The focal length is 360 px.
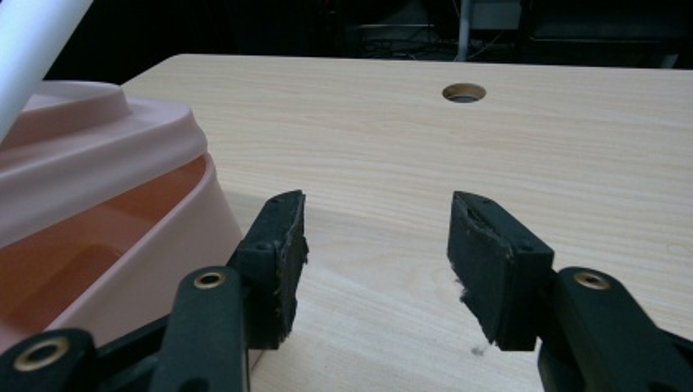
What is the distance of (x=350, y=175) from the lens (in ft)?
1.091

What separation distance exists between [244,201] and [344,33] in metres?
1.727

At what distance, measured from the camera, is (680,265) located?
0.733 feet

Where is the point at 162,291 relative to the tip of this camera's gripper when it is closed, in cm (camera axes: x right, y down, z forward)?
(-7.7, 2.9, 1.9)

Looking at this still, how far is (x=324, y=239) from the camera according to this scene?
0.919 ft

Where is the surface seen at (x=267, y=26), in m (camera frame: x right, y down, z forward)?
(-0.353, -0.758, 1.591)

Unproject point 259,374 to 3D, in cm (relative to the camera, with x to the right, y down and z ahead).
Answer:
(-5.2, 10.7, 21.0)

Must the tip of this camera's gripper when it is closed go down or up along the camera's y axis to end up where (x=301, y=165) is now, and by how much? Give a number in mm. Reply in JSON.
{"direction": "up", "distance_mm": 36}

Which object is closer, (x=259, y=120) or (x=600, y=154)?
(x=600, y=154)

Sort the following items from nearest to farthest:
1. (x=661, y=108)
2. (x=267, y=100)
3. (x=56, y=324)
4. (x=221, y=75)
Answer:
(x=56, y=324)
(x=661, y=108)
(x=267, y=100)
(x=221, y=75)

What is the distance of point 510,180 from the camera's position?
0.300 m

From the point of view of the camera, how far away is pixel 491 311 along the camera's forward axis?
0.078 meters

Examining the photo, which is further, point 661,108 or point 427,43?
point 427,43

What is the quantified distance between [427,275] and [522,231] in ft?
0.568

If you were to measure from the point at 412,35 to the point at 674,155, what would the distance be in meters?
2.084

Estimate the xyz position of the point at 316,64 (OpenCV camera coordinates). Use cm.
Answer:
(-4.5, -19.9, 53.9)

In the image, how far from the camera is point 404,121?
15.29 inches

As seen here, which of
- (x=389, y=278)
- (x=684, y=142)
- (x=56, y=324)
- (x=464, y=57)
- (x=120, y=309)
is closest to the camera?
(x=56, y=324)

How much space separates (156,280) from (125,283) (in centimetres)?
1.1

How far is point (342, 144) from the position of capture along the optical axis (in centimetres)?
37.1

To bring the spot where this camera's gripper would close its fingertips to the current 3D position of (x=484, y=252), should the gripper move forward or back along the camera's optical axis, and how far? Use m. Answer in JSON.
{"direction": "back", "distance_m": 0.031}

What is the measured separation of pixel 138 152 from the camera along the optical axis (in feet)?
0.469

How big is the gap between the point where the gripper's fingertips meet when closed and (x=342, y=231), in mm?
174

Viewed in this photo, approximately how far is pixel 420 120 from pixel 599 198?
0.182 m

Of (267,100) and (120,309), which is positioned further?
(267,100)

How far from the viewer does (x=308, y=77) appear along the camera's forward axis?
0.506 m

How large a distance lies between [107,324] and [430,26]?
229.0cm
